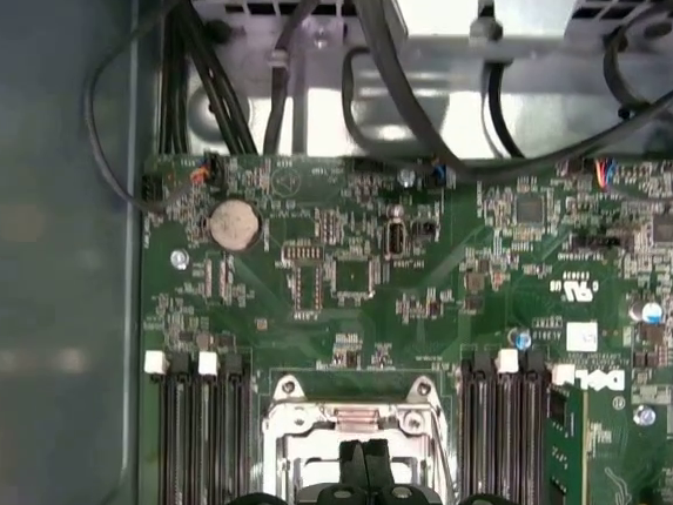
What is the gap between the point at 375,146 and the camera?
0.698 feet

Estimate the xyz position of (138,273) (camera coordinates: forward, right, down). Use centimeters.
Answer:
(19.5, -8.4, 0.9)

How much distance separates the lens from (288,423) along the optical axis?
0.617 ft

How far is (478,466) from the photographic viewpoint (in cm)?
18.9

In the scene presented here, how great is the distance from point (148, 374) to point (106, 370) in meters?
0.02

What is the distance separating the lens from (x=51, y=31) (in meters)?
0.14

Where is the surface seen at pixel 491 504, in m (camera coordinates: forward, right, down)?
(0.104, 0.036, 0.058)

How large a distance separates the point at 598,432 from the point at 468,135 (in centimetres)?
14.1

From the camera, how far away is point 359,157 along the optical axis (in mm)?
198

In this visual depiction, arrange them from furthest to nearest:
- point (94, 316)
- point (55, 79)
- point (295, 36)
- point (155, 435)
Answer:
point (295, 36) → point (155, 435) → point (94, 316) → point (55, 79)

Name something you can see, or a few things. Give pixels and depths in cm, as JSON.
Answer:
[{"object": "green motherboard", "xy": [349, 274], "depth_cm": 19.6}]

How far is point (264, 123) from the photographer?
0.711 ft

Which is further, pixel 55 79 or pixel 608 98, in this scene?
pixel 608 98

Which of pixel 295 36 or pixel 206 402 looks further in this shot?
pixel 295 36

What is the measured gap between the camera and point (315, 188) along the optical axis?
0.20 meters

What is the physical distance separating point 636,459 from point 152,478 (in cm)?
20.4

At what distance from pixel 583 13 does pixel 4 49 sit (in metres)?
0.21

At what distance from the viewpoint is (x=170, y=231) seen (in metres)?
0.20
